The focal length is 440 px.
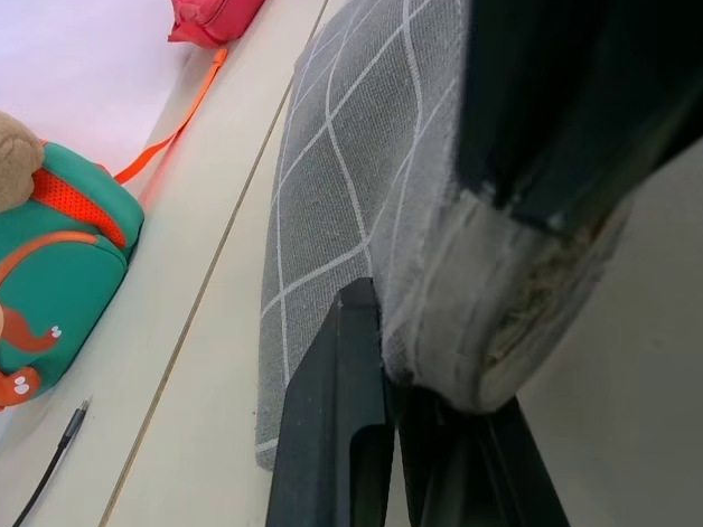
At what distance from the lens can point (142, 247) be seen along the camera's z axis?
0.39 metres

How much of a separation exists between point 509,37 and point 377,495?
5.7 centimetres

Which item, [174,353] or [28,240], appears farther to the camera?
[28,240]

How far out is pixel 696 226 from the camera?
9.2cm

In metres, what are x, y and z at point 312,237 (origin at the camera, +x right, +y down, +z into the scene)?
(-0.010, -0.007, 0.119)

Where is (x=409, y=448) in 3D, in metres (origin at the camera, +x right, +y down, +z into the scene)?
(0.009, 0.028, 0.067)

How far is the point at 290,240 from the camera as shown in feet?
0.41

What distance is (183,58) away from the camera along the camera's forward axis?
24.07 inches

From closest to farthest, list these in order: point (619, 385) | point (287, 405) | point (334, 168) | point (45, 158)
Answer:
point (287, 405), point (619, 385), point (334, 168), point (45, 158)

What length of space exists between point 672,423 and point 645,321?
0.02 m

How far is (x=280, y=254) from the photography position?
129 mm

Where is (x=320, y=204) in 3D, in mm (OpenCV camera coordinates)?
(-8, -16, 121)

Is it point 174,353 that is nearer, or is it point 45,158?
point 174,353

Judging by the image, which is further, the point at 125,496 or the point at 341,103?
the point at 125,496

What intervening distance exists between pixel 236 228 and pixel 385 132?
0.571ft

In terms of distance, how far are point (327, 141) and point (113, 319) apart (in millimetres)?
320

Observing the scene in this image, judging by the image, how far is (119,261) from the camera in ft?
1.29

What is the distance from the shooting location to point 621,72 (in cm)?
3.8

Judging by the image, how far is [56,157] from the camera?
0.36 metres

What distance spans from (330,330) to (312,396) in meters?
0.01

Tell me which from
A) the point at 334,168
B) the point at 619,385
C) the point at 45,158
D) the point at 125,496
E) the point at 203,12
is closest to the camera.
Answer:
the point at 619,385

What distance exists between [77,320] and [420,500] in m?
0.41

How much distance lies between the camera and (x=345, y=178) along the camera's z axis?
0.12 metres
